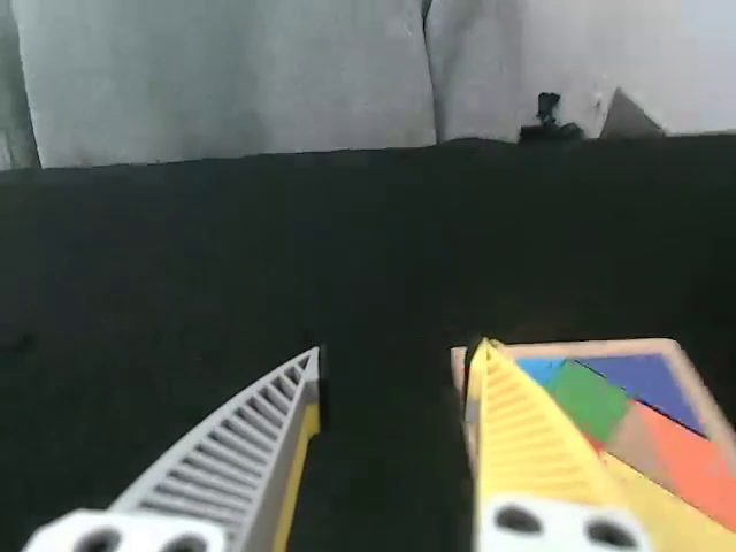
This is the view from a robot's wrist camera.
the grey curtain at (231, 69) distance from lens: 0.56 m.
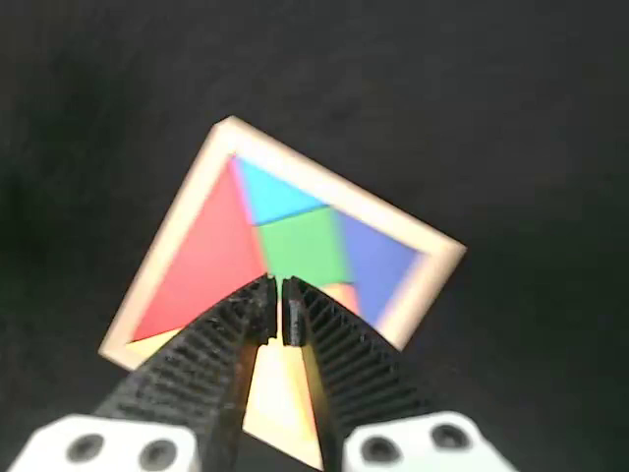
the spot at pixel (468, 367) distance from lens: 0.22 m.
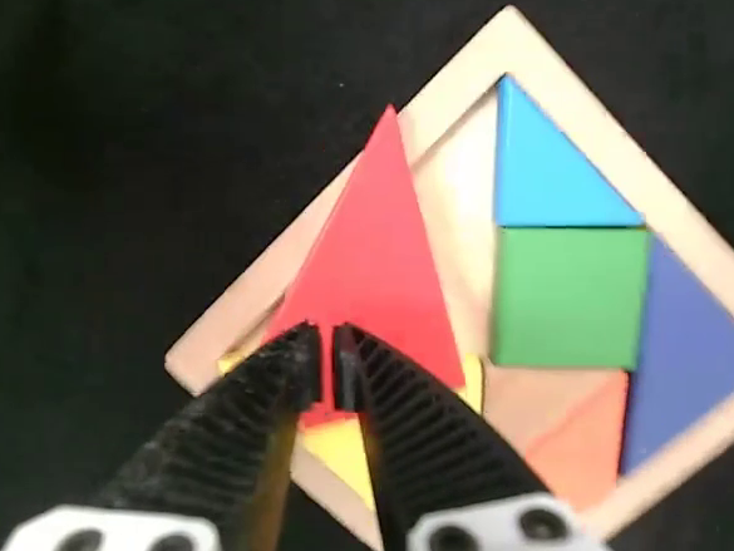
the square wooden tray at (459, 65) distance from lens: 0.13 m.
